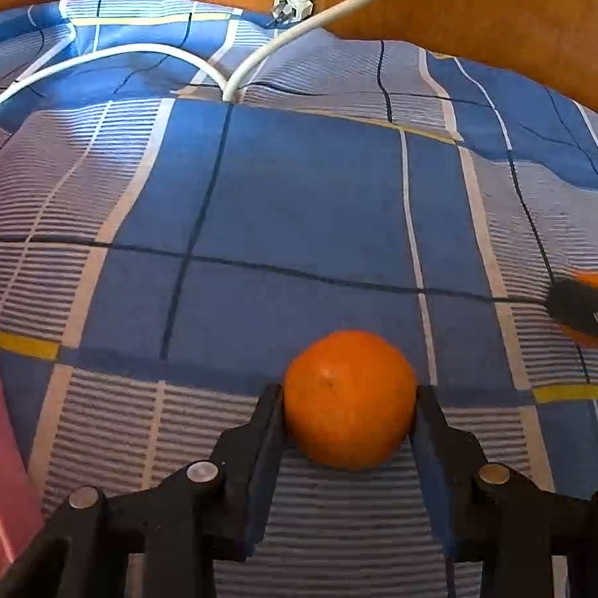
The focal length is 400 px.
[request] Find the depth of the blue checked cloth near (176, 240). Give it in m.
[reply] 0.153 metres
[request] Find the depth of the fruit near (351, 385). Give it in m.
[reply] 0.100 metres
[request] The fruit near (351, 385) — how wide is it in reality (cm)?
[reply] 3.5 centimetres
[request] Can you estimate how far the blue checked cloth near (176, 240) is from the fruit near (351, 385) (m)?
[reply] 0.098 metres
